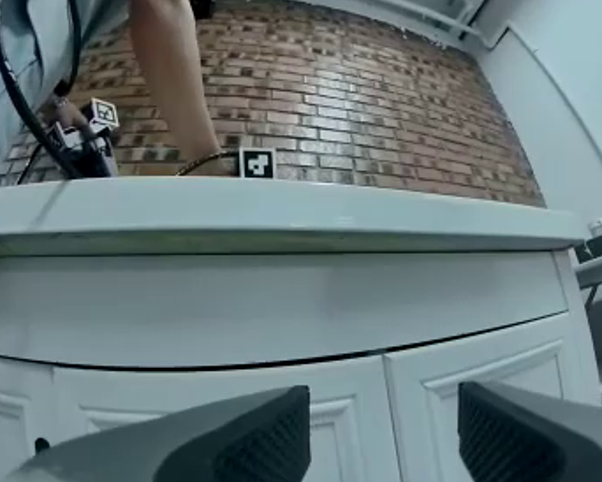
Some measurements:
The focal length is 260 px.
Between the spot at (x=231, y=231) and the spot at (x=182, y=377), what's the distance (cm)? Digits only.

11.9

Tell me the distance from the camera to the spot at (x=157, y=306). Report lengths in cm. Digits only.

21.3

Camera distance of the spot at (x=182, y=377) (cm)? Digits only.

19.5

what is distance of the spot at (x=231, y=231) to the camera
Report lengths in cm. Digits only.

20.2

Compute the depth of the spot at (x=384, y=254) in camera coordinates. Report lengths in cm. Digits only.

24.7

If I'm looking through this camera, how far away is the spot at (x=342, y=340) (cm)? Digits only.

21.5

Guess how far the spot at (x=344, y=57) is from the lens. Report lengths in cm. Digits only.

110.6

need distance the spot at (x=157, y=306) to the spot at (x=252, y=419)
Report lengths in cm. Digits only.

17.6

